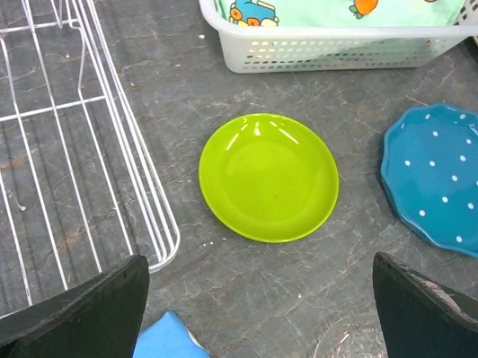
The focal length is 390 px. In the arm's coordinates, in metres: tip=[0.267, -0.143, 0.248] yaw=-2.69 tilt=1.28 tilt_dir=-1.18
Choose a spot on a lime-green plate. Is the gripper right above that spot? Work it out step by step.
Lime-green plate: at (269, 182)
Spot straight below the gripper: (217, 330)
Gap right in the picture ≈ 0.051 m
Gap up in the picture ≈ 0.154 m
Picture right, in the arm's axes = (cos(yaw), sin(yaw)) = (cos(-2.69), sin(-2.69)) = (-0.900, -0.436)
Picture up, in the arm's axes = (-sin(yaw), cos(yaw)) = (0.436, -0.900)
Move = gap right · picture right + gap up · picture up = 0.051 · (-0.900, -0.436) + 0.154 · (0.436, -0.900) = (0.021, -0.161) m
New position = tip + move = (0.267, -0.143) + (0.021, -0.161) = (0.288, -0.304) m
Distance to move = √(0.021² + (-0.161)²) = 0.162 m
Lined up (within 0.02 m)? 0.162 ≥ 0.02, so no
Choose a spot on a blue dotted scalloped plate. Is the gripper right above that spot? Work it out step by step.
Blue dotted scalloped plate: at (457, 181)
Spot straight below the gripper: (217, 330)
Gap right in the picture ≈ 0.281 m
Gap up in the picture ≈ 0.173 m
Picture right, in the arm's axes = (cos(yaw), sin(yaw)) = (cos(-2.69), sin(-2.69)) = (-0.900, -0.436)
Picture up, in the arm's axes = (-sin(yaw), cos(yaw)) = (0.436, -0.900)
Move = gap right · picture right + gap up · picture up = 0.281 · (-0.900, -0.436) + 0.173 · (0.436, -0.900) = (-0.177, -0.278) m
New position = tip + move = (0.267, -0.143) + (-0.177, -0.278) = (0.090, -0.421) m
Distance to move = √((-0.177)² + (-0.278)²) = 0.330 m
Lined up (within 0.02 m)? 0.330 ≥ 0.02, so no
